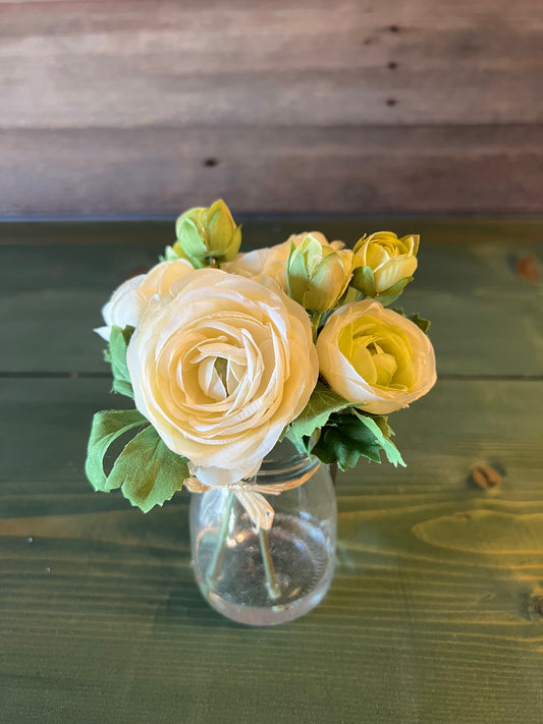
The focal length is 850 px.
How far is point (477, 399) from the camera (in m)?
0.57
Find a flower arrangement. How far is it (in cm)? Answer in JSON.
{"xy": [257, 358], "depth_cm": 31.1}
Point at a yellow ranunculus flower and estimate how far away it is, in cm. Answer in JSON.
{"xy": [375, 357], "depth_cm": 33.1}
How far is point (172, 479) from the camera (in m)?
0.34
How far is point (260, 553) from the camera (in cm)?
44.3
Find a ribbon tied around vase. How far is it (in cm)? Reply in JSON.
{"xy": [253, 496], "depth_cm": 38.8}
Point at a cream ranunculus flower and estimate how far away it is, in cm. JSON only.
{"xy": [221, 371], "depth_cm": 32.6}
